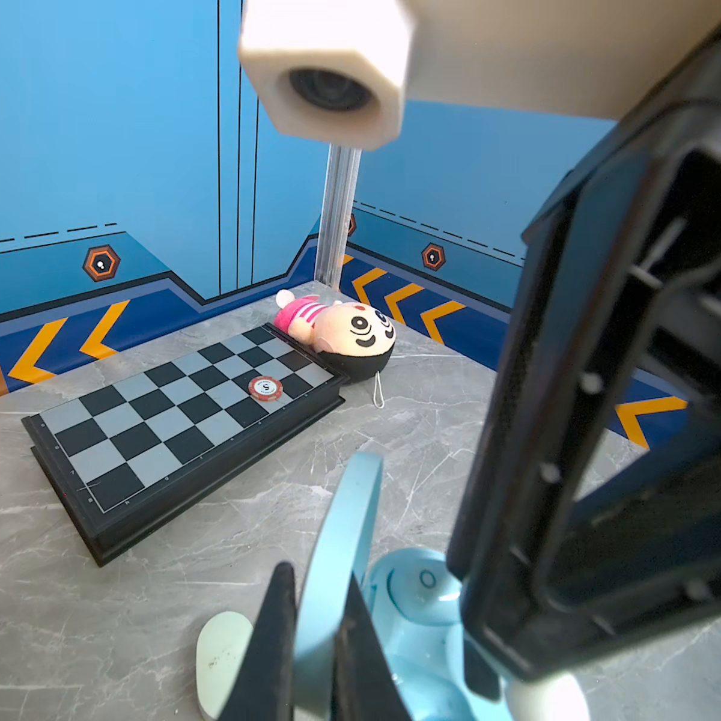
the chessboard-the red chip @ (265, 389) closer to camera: The chessboard
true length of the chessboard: 31.0 centimeters
